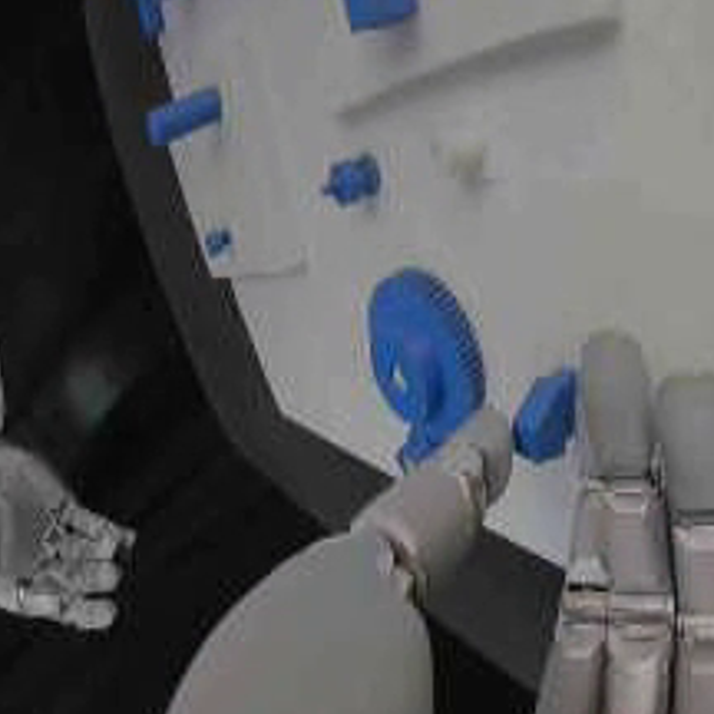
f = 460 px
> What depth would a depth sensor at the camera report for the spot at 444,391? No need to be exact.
18 cm
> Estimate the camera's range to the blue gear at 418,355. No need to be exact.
17 cm
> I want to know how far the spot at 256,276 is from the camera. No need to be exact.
32 cm
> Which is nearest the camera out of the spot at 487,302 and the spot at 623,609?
The spot at 623,609
